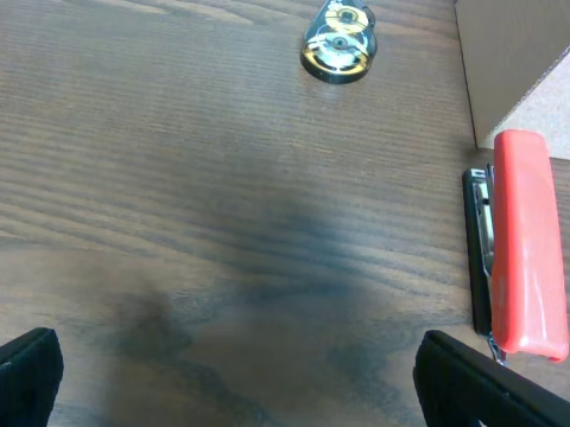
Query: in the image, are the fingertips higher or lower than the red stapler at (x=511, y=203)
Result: lower
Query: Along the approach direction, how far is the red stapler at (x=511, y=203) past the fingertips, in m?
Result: 0.079 meters
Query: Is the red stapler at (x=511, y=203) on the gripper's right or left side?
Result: right
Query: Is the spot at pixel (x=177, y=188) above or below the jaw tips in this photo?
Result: above
